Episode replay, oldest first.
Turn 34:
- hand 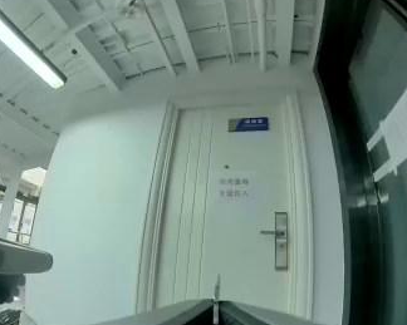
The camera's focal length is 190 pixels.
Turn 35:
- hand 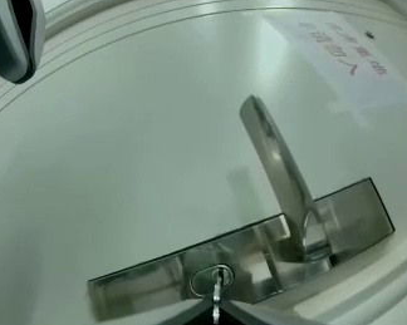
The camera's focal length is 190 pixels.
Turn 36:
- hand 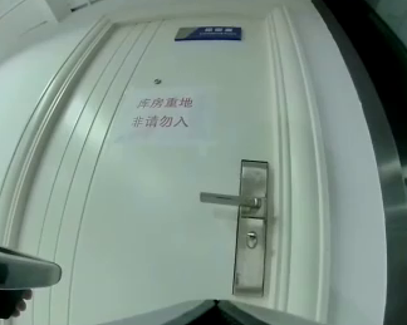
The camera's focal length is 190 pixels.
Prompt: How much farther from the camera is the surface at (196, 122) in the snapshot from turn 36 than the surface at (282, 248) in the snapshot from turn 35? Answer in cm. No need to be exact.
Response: 42

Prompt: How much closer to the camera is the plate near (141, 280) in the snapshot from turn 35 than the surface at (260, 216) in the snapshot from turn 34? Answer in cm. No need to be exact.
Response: 87

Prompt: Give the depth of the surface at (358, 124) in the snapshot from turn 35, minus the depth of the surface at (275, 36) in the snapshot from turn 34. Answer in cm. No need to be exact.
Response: -120

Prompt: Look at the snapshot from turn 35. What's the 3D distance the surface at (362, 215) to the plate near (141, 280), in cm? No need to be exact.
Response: 23

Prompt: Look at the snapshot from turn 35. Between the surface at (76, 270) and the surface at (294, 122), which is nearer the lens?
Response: surface at (76, 270)

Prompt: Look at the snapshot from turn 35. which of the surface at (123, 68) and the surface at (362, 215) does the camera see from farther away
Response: surface at (123, 68)

